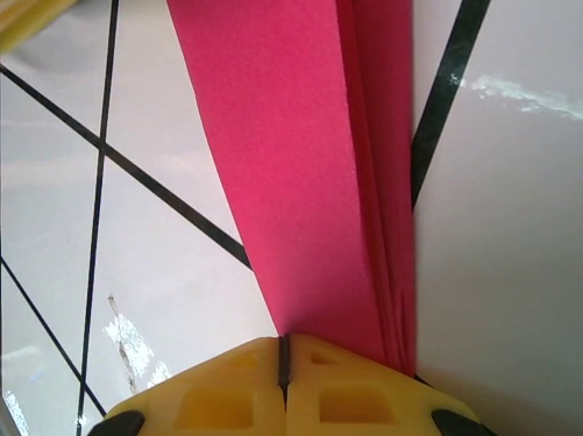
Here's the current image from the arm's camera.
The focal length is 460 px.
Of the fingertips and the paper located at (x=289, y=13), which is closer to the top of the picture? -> The paper located at (x=289, y=13).
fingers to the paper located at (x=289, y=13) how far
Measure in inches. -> 3 inches.
